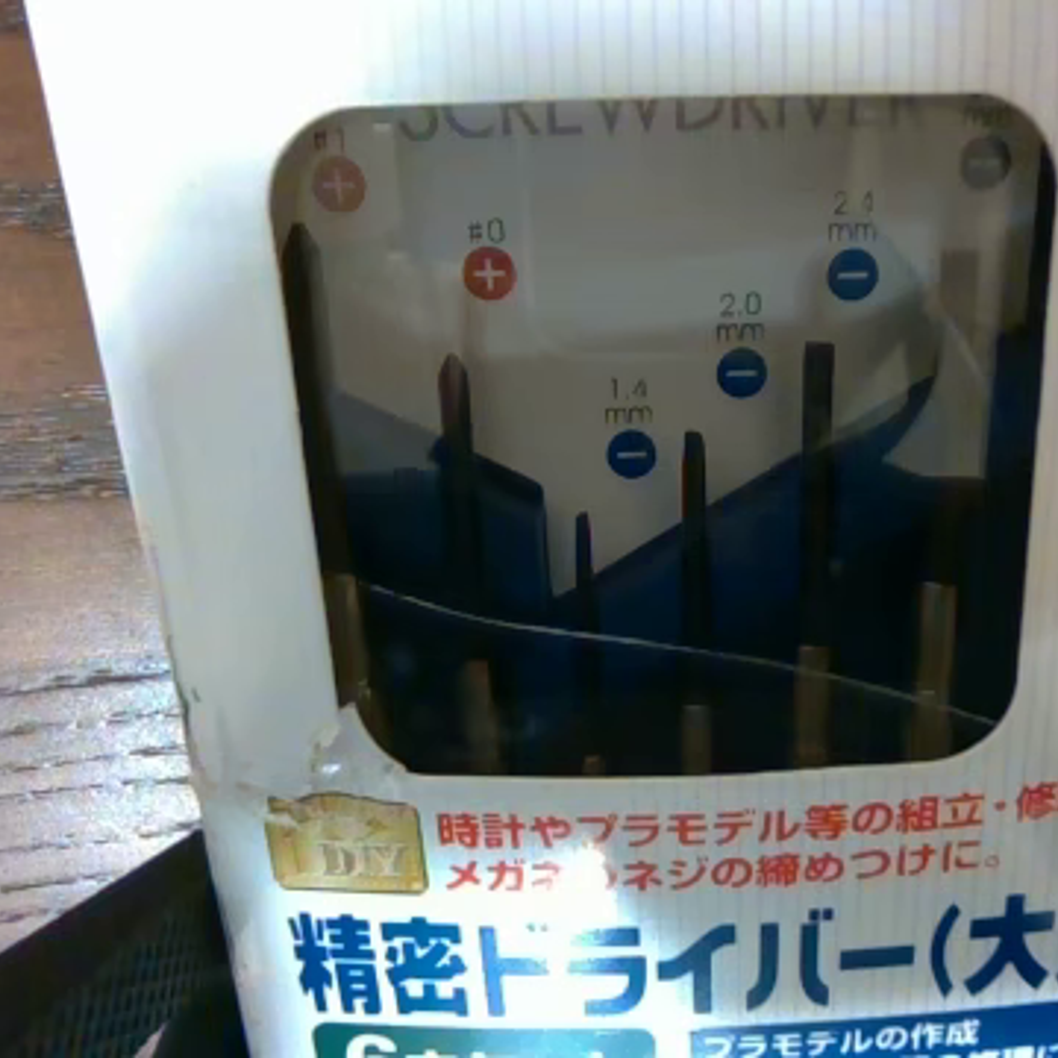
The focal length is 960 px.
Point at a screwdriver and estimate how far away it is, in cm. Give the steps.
Pixel: (301, 265)
Opposite edges: (292, 228), (364, 728)
Size in pixels = √((364 − 292)² + (728 − 228)²) = 505 px
Real size ≈ 3.5 cm
Distance = focal length × real size / size in pixels = 960 × 3.5 / 505 = 6.7 cm
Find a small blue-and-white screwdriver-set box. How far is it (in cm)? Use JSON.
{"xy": [659, 312], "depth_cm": 6.6}
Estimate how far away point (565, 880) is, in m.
0.07
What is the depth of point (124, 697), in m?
0.09
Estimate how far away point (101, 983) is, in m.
0.07
